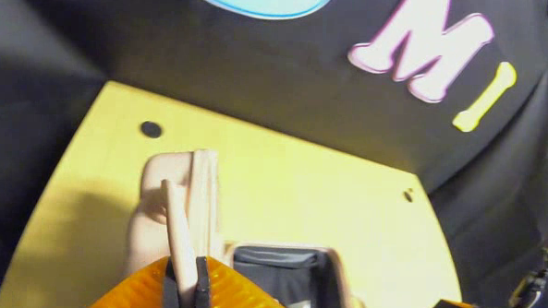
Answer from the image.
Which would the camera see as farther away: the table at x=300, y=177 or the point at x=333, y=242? the table at x=300, y=177
